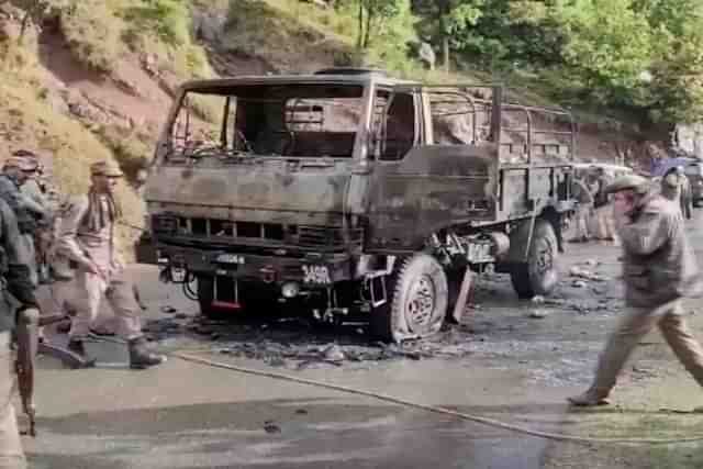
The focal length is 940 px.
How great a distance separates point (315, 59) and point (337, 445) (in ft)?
63.1

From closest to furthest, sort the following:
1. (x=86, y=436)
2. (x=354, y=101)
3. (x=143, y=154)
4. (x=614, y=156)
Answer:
1. (x=86, y=436)
2. (x=354, y=101)
3. (x=143, y=154)
4. (x=614, y=156)

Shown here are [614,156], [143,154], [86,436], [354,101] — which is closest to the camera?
[86,436]

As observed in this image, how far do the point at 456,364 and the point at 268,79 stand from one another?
310 centimetres

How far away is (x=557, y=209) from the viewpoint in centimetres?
1104

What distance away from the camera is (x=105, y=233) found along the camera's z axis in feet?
23.4

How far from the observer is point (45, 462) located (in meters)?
5.08

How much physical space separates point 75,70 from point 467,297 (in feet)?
33.2

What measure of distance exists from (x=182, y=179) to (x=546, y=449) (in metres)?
4.31

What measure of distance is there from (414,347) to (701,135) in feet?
97.2

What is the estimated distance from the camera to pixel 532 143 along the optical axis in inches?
408

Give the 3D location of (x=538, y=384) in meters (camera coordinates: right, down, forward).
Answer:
(1.38, 1.11, 6.91)

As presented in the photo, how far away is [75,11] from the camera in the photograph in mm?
17266

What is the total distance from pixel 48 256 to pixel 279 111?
8.51 feet

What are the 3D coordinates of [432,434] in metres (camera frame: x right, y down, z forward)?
(0.49, 1.20, 5.66)

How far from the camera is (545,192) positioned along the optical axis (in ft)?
34.6

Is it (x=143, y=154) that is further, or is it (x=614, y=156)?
(x=614, y=156)

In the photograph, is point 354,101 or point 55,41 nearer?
point 354,101

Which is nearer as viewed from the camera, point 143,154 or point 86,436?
point 86,436

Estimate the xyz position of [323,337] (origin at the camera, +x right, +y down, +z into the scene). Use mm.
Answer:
(-254, 937, 8531)

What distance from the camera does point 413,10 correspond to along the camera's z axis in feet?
107

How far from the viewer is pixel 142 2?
1938 centimetres

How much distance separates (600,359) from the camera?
6047 millimetres
